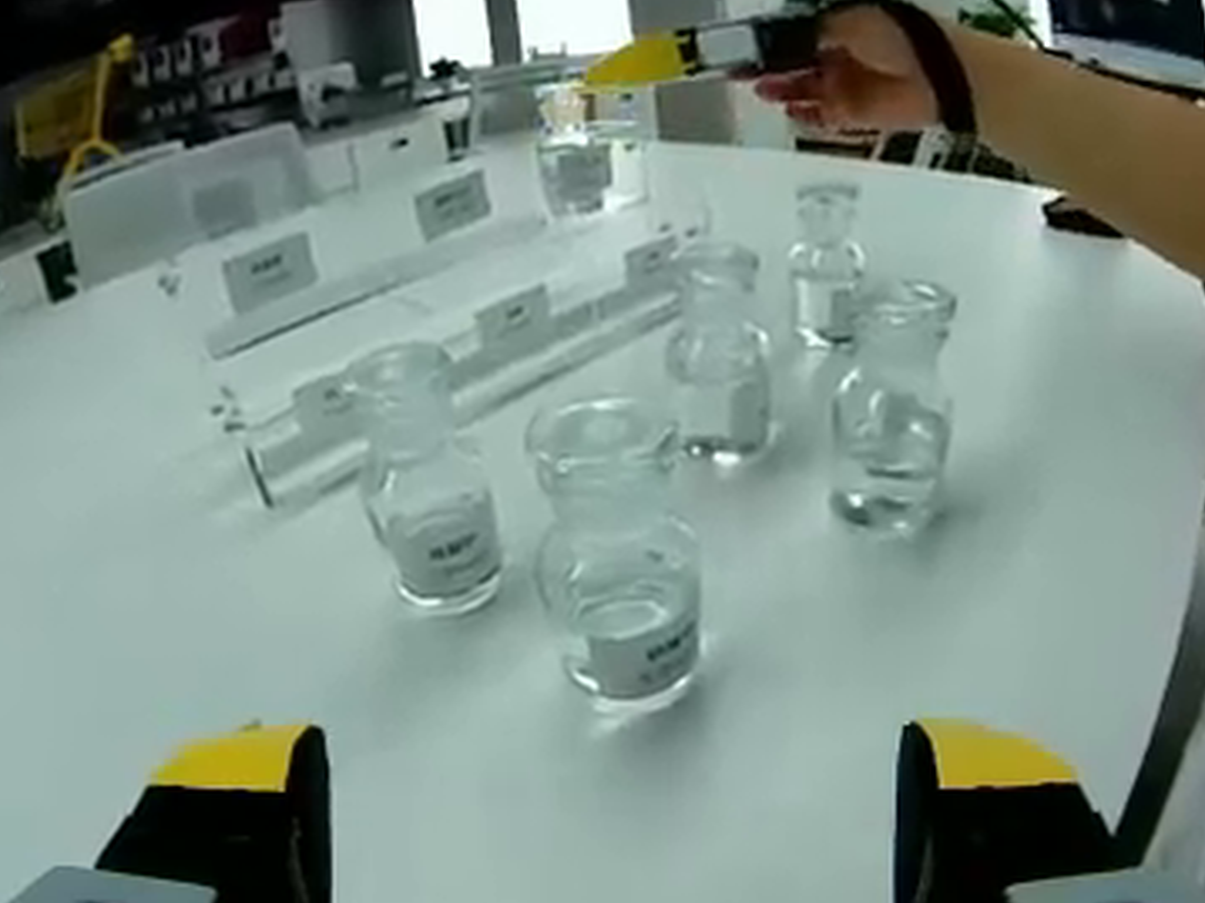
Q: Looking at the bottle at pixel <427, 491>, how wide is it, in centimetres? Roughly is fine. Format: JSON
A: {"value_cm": 4}
